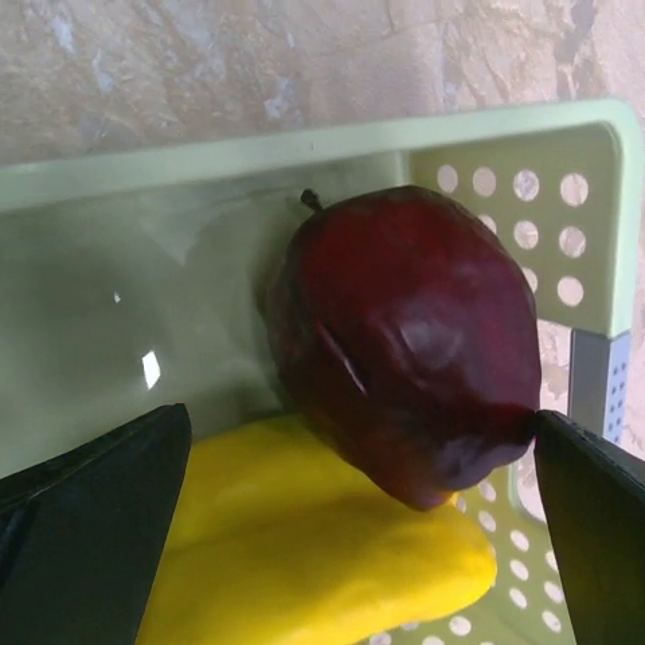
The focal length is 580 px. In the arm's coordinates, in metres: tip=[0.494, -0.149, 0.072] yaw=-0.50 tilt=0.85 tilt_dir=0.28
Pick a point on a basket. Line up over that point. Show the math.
Basket: pixel (34, 288)
Where the gripper would land: (359, 420)
Offset right in the image ≈ -0.060 m
Offset up in the image ≈ 0.032 m
Image right, in the arm's axes = (cos(yaw), sin(yaw)) = (cos(-0.50), sin(-0.50)) = (0.878, -0.479)
Image up, in the arm's axes = (-sin(yaw), cos(yaw)) = (0.479, 0.878)
Move = offset right × image right + offset up × image up = -0.060 × (0.878, -0.479) + 0.032 × (0.479, 0.878) = (-0.037, 0.057) m
New position = tip + move = (0.494, -0.149) + (-0.037, 0.057) = (0.457, -0.092) m
Distance to move = √((-0.037)² + 0.057²) = 0.068 m
Lined up before moving (within 0.02 m)? 0.068 ≥ 0.02, so no
